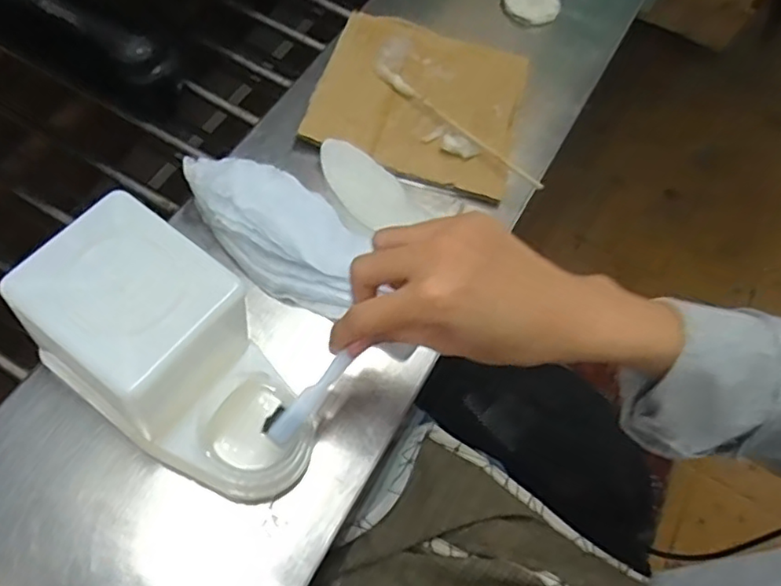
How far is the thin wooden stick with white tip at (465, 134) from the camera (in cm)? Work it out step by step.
Opposite edges: (377, 67), (537, 190)
Real size ~ 17.9 cm
Size in the image = sqrt((537 - 377)**2 + (190 - 67)**2) = 202 px
Focal length ~ 610 px
Distance from the camera = focal length * real size / size in the image = 610 * 17.9 / 202 = 54.1 cm
